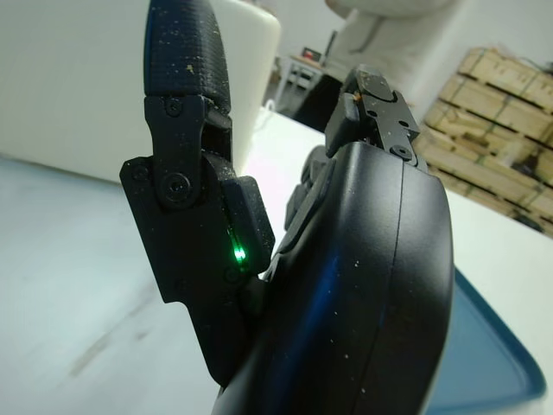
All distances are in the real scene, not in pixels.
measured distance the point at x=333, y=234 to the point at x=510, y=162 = 387 cm
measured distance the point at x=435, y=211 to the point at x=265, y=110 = 57 cm
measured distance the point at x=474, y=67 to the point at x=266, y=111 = 339 cm
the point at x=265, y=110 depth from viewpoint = 60 cm
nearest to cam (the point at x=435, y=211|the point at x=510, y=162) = the point at x=435, y=211
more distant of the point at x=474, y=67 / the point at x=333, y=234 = the point at x=474, y=67
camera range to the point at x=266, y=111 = 60 cm
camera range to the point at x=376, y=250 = 6 cm
